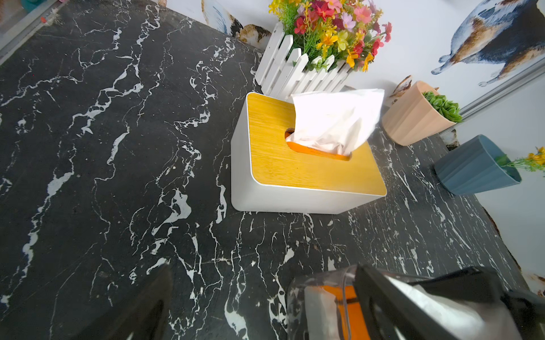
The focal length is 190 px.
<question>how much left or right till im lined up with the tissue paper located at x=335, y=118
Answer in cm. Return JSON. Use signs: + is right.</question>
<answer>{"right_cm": 8.6}</answer>
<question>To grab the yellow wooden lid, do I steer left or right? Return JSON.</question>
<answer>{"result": "right"}</answer>
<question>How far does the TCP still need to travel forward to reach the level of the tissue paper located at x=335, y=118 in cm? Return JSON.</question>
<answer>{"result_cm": 17.2}</answer>
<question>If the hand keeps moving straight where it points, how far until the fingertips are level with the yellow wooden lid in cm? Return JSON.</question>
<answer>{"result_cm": 12.9}</answer>
